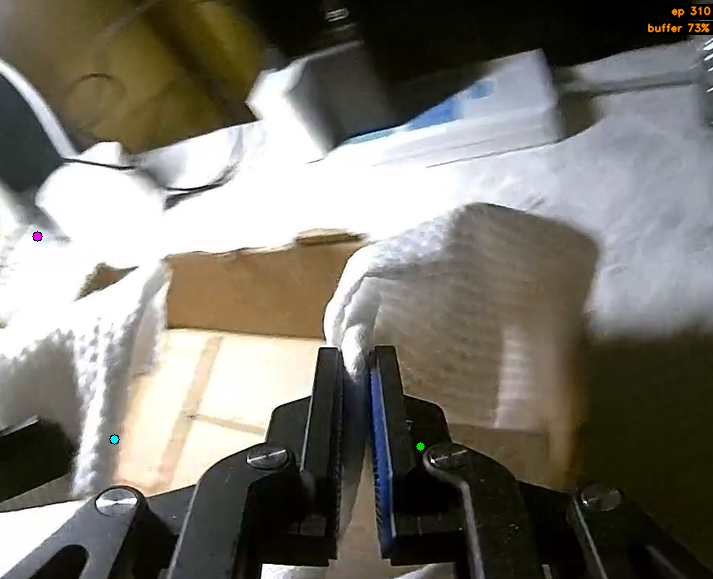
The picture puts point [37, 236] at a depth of 0.398 meters.
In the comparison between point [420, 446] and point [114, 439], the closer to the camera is point [420, 446].
